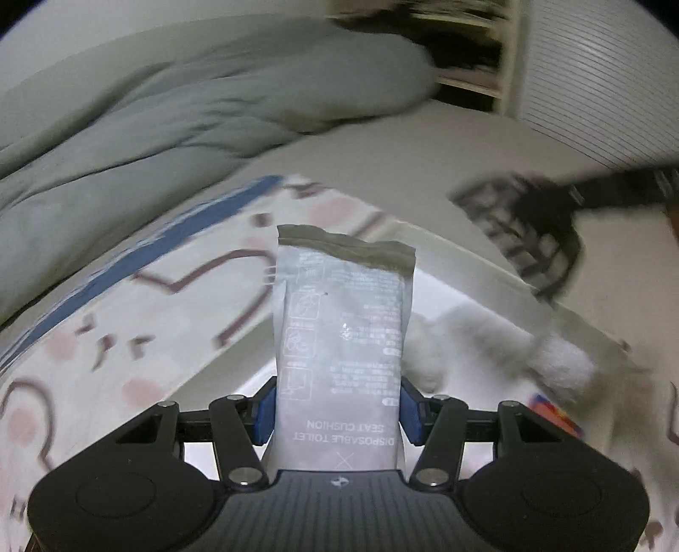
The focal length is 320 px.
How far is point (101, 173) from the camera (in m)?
0.390
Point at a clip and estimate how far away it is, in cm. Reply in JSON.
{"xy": [522, 229], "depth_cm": 14.4}
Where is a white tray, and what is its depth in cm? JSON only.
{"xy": [462, 272], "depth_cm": 31.2}
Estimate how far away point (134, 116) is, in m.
0.441
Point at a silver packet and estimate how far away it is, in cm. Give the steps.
Location: (341, 340)
Endpoints: (276, 347), (402, 352)
Size in pixels = √((402 − 276)² + (352 − 347)²) = 126 px
Real size ≈ 5.5 cm
Depth = focal length × real size ÷ size in pixels = 320 × 5.5 ÷ 126 = 14.0 cm
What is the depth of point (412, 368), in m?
0.246
